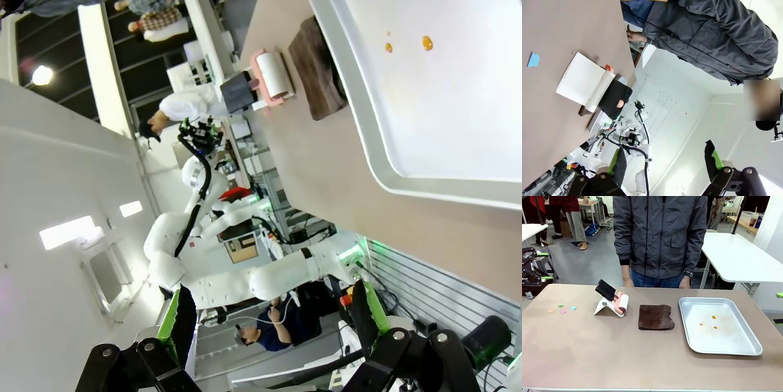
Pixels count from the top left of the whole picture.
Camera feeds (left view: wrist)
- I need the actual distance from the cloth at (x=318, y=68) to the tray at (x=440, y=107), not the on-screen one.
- 24.8 centimetres.
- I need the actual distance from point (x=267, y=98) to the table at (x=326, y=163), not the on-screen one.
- 20.4 centimetres.
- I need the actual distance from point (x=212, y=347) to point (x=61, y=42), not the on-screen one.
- 706.1 centimetres.
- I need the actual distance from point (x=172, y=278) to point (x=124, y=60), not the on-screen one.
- 647.4 centimetres.
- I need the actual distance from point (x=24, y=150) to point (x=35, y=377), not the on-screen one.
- 185.2 centimetres.
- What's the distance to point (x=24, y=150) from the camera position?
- 200.2 centimetres.
